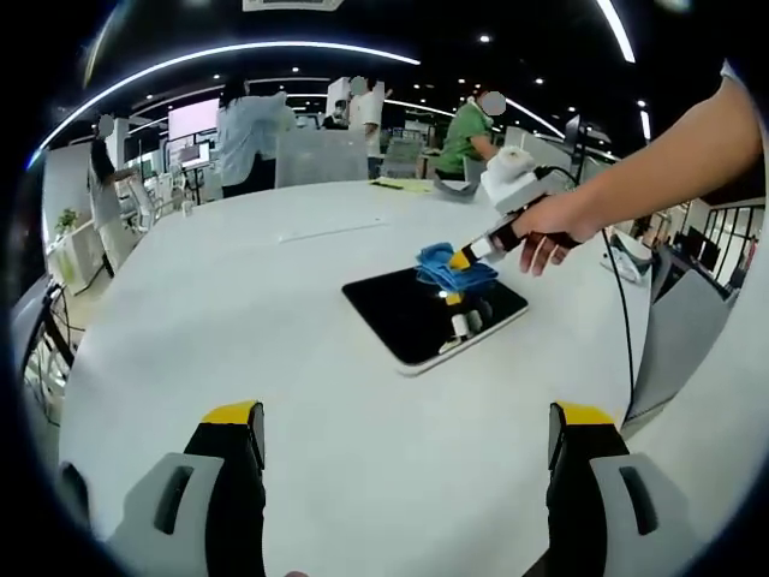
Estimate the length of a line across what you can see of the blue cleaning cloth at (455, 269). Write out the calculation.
Actual size ≈ 12.0 cm
Endpoints: (417, 256), (489, 282)
Apparent size = √((489 - 417)² + (282 - 256)²) = 77 px
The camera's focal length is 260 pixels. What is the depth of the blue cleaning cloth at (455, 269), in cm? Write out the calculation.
Depth = focal length × actual size / apparent size = 260 × 12.0 / 77 = 40.5 cm
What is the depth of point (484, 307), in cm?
32.8
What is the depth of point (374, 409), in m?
0.199
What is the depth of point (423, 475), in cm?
15.2
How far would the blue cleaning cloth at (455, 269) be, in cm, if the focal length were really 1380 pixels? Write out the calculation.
Depth = focal length × actual size / apparent size = 1380 × 12.0 / 77 = 215.1 cm
